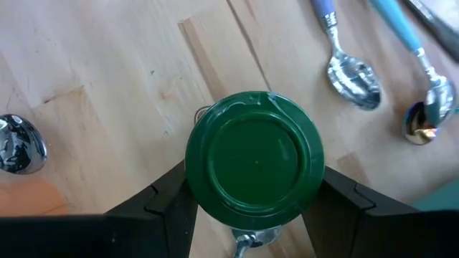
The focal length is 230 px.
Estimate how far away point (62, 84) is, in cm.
18.1
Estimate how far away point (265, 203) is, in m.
0.07
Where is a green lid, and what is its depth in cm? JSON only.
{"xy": [252, 161], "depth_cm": 7.5}
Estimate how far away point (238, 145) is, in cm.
7.5
